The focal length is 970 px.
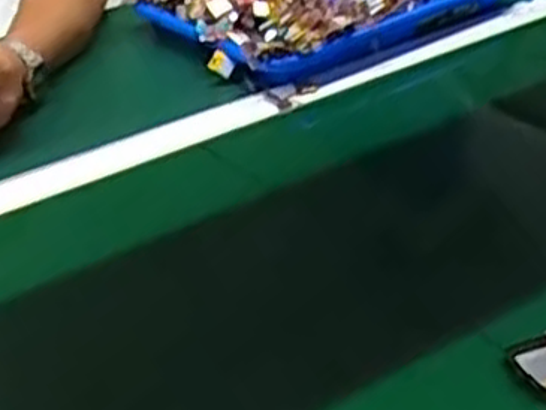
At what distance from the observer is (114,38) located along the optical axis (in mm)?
1062

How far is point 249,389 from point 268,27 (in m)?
0.686

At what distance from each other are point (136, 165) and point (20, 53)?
0.505 feet

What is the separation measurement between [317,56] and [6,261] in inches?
12.58

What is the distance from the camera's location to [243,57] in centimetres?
85.7

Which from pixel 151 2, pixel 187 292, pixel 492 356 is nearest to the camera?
pixel 492 356

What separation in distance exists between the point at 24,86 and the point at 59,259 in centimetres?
15.1

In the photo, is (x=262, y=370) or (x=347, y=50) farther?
(x=262, y=370)

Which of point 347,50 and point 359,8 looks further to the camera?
point 359,8

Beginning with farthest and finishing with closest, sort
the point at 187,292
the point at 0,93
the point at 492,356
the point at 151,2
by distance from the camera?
the point at 187,292, the point at 151,2, the point at 0,93, the point at 492,356

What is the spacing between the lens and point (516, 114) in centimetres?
246.5

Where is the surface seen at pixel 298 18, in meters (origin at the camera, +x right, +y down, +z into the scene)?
(0.023, -0.172, 0.907)

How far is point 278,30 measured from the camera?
35.29 inches

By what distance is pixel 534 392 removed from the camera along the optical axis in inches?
21.00

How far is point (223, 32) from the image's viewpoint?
0.898 metres

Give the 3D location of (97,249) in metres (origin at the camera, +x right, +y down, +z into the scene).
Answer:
(-0.151, 0.038, 0.827)

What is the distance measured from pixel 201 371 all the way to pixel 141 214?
2.106ft

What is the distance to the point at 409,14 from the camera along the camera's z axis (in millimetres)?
934

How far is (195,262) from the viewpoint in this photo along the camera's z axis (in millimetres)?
1428

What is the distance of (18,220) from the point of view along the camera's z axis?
79.3 centimetres

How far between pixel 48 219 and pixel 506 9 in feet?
1.687

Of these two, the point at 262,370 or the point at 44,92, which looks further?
the point at 262,370

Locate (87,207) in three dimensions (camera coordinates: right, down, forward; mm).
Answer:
(-156, 2, 810)
